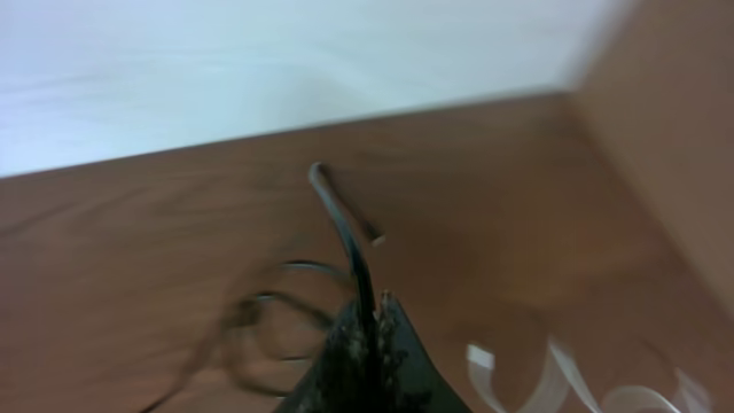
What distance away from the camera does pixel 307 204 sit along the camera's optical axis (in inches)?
20.87

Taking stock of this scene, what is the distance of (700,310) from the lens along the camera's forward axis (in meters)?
0.465

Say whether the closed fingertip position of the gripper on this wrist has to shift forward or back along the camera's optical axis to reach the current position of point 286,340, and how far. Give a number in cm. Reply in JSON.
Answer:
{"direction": "forward", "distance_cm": 34.1}

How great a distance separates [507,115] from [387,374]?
25.36 inches

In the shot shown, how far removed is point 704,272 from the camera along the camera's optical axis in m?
0.492

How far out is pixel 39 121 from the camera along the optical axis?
0.449 metres

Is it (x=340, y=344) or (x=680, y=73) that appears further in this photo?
(x=680, y=73)

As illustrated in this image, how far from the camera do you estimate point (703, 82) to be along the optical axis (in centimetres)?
47.0

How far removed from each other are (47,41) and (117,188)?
0.214 meters

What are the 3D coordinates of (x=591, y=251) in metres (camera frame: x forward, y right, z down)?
(0.505, 0.311, 0.064)

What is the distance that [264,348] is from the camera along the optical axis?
43.0 cm

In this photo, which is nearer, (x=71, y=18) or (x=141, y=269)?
(x=71, y=18)

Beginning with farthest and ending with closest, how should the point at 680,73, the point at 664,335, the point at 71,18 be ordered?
the point at 680,73, the point at 664,335, the point at 71,18

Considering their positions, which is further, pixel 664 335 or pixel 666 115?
pixel 666 115

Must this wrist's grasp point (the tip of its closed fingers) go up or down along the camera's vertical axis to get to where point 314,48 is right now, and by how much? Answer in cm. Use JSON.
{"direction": "up", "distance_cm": 22.9}

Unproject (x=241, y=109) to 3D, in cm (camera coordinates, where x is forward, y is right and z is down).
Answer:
(51.3, -16.9, -13.2)

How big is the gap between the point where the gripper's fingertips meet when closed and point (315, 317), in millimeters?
374

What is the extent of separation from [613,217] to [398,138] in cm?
33.5

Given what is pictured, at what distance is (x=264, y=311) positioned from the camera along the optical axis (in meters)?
0.451

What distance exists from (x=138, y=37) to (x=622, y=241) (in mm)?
655

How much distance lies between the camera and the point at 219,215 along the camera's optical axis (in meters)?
0.517

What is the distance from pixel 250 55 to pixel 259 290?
28.7cm

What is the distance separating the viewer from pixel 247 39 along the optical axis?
42.8 cm

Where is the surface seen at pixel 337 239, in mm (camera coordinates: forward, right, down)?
(504, -35, 46)

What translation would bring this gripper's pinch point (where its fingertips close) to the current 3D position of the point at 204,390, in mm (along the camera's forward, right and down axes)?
(311, -174, 169)

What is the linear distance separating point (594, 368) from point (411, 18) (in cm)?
47.1

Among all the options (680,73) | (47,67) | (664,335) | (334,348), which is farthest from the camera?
(680,73)
